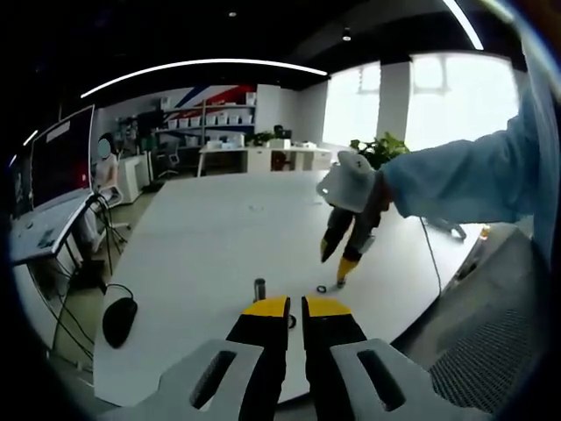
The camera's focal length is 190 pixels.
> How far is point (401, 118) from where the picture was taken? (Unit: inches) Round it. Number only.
85
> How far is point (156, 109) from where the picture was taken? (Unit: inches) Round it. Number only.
144
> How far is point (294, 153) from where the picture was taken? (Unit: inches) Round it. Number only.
158
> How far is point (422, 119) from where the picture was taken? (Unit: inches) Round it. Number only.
73
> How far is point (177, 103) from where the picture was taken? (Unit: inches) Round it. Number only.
158
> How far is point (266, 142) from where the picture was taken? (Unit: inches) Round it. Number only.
132
